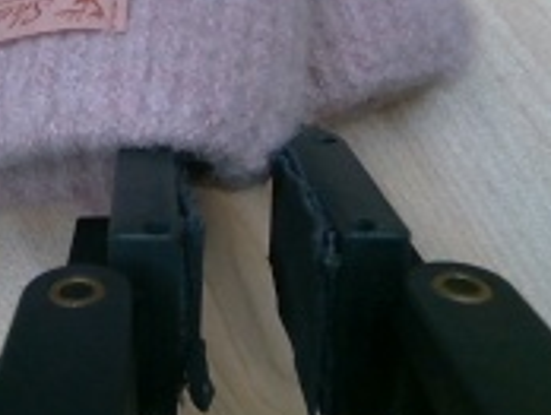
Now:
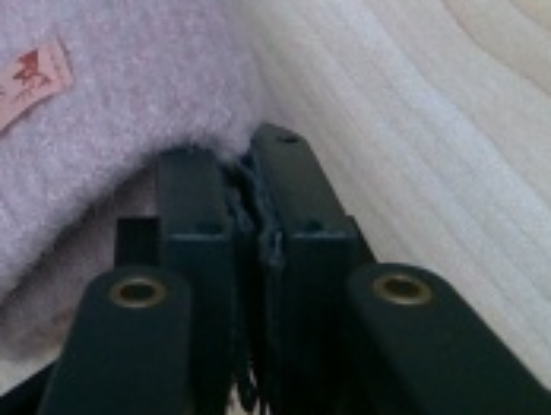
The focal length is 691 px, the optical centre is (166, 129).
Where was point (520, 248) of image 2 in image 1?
out of view
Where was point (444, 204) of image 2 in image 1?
out of view
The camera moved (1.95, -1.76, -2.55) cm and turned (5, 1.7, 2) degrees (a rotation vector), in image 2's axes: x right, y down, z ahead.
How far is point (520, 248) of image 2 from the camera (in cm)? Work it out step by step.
Match in image 1: out of view, so can't triangulate
Depth by eye ≈ 15.5 cm
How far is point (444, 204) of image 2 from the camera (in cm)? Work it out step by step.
Match in image 1: out of view, so can't triangulate
Depth by eye ≈ 15.9 cm
